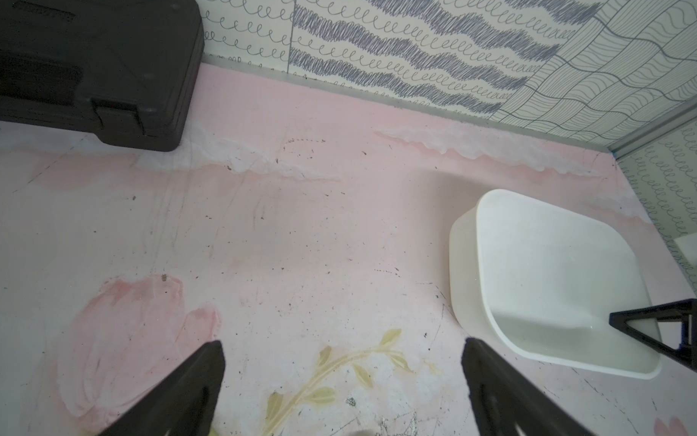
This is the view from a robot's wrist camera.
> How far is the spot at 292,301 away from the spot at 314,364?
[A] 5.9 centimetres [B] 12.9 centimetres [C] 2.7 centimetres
A
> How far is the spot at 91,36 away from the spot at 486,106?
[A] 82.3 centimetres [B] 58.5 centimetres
B
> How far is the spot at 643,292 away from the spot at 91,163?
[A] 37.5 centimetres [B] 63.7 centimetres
B
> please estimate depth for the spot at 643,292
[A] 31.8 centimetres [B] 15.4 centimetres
A
